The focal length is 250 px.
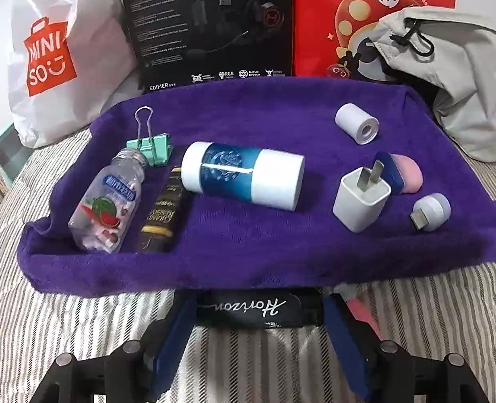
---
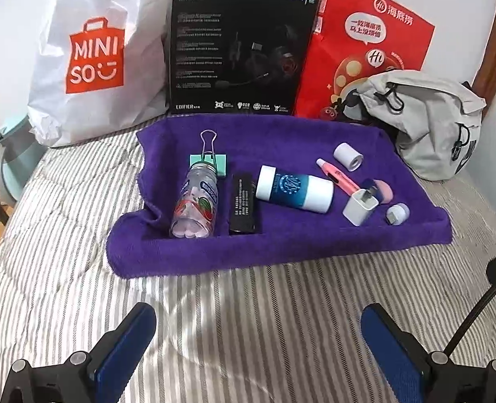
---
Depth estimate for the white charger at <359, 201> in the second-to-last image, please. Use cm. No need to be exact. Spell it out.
thirteen centimetres

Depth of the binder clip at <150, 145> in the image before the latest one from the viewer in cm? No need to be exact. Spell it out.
twenty centimetres

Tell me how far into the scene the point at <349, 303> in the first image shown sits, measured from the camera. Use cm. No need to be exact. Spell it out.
eleven centimetres

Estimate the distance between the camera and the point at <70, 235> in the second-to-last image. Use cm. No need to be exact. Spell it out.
fourteen centimetres

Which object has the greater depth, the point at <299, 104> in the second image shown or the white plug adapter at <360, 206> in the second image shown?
the point at <299, 104> in the second image shown

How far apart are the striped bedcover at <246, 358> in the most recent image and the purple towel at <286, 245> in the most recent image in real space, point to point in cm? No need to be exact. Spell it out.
nine centimetres

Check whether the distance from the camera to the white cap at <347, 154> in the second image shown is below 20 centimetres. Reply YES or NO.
NO

